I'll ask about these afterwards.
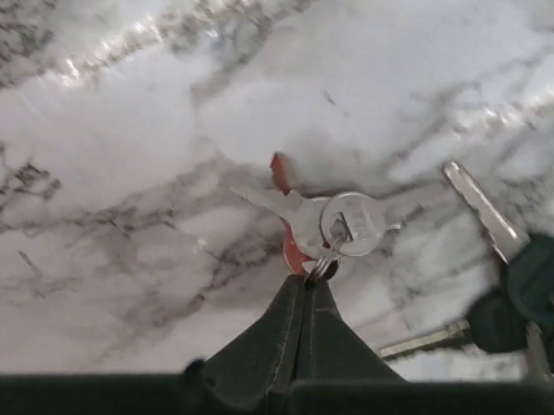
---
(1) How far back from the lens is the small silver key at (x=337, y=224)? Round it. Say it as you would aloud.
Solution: fifteen centimetres
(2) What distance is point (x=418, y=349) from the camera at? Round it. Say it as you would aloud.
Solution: eighteen centimetres
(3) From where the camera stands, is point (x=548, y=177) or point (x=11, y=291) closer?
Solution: point (x=548, y=177)
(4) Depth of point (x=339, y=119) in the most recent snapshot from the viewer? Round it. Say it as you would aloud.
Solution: fifteen centimetres
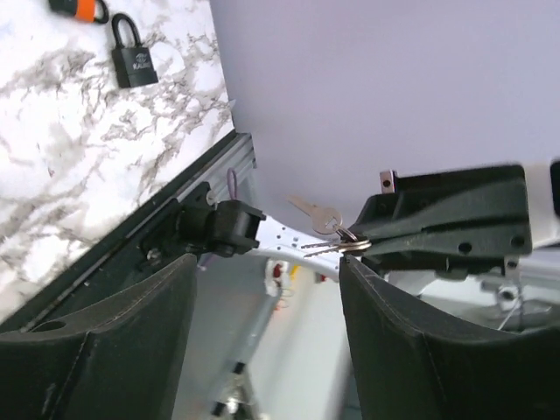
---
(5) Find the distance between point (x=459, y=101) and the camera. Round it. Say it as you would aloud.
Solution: sixty-one centimetres
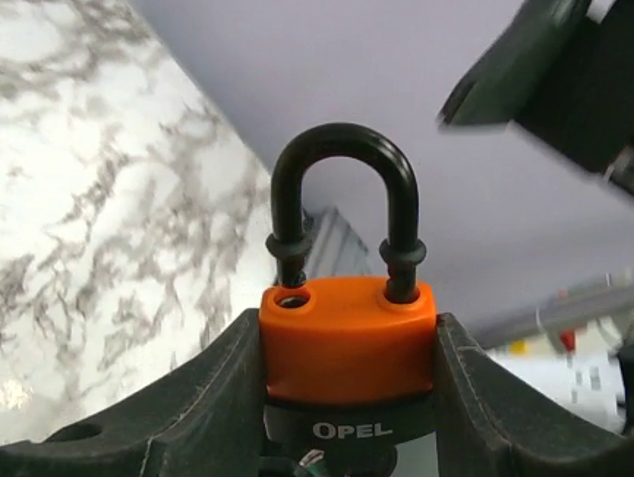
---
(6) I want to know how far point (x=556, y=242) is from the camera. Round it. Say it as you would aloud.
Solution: seventy-five centimetres
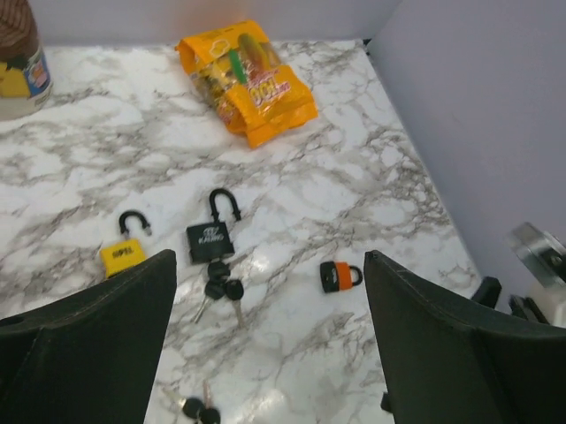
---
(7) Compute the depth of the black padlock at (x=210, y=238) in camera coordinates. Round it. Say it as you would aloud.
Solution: forty-five centimetres
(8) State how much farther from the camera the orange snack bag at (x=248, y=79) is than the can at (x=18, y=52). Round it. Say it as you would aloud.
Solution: fifteen centimetres
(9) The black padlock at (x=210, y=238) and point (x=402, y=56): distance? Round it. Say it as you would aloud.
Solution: fifty-eight centimetres
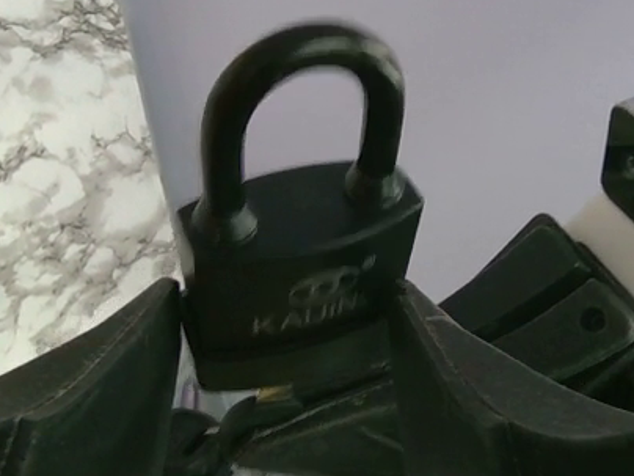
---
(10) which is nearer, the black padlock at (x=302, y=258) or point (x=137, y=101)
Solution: the black padlock at (x=302, y=258)
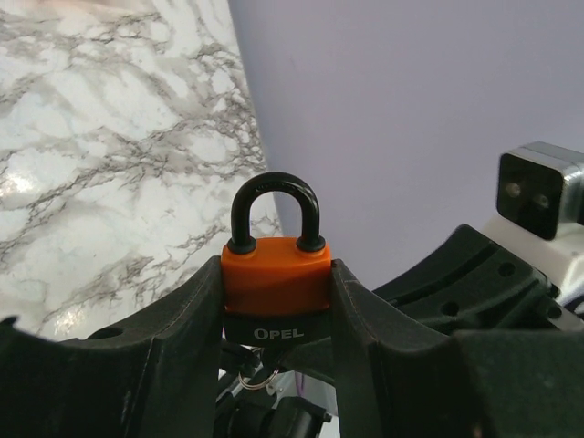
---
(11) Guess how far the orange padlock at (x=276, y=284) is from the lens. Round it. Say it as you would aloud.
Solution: thirteen centimetres
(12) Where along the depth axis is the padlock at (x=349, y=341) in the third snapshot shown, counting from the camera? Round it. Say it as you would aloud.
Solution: thirteen centimetres
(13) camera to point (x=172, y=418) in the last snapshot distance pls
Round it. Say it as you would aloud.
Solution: eight centimetres
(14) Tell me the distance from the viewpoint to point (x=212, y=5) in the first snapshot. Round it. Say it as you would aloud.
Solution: fourteen centimetres
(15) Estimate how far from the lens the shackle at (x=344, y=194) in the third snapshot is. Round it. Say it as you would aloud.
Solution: seventy-nine centimetres
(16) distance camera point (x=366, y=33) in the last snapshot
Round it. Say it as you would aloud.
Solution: fifty-eight centimetres
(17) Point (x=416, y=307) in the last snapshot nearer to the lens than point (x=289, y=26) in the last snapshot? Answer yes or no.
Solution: yes
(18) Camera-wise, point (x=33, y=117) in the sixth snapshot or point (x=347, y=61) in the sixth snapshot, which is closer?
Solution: point (x=33, y=117) in the sixth snapshot
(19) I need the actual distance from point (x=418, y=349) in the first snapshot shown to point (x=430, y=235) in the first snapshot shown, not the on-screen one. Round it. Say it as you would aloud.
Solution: five centimetres
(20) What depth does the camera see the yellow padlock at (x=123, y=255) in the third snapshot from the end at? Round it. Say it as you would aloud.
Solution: forty centimetres
